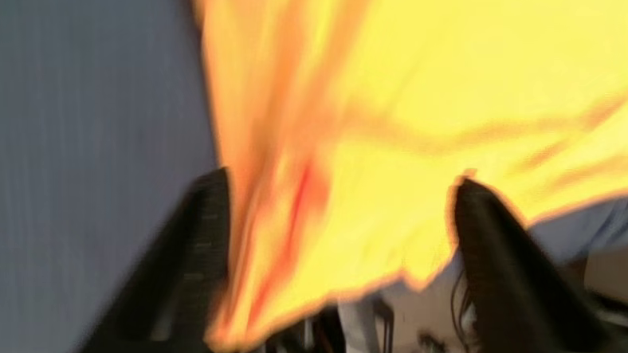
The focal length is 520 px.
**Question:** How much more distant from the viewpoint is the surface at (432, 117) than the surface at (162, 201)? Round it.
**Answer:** Looks like 3 inches.

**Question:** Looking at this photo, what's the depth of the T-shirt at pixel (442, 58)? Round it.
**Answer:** Somewhere near 12 inches.

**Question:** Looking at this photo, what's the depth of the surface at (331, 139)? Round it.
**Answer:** 10 inches, roughly.

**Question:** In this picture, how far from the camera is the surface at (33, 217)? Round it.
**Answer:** It's 7 inches away.

